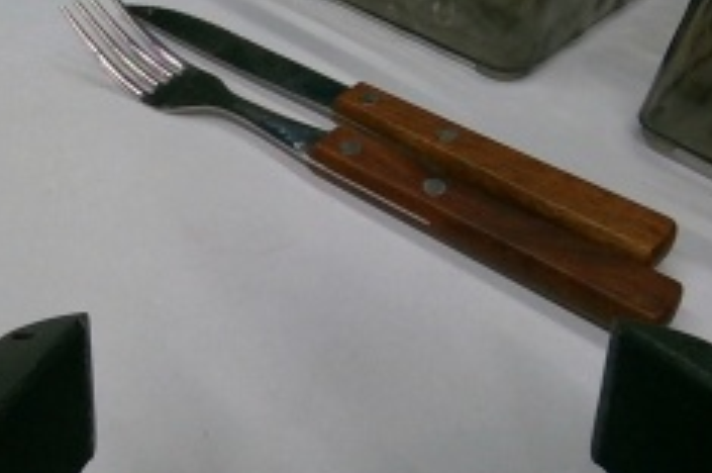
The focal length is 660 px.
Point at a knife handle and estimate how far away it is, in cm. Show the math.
Location: (480, 162)
Edge pixels: (337, 98), (666, 245)
Span in the image = sqrt((666 - 337)^2 + (245 - 98)^2) = 360 px
Real span: about 9.5 cm
Distance = focal length * real span / span in the image = 660 * 9.5 / 360 = 17.4 cm
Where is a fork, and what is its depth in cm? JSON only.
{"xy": [610, 289], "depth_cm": 14.4}
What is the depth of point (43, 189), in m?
0.191
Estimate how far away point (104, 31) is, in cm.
24.3
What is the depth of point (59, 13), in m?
0.254
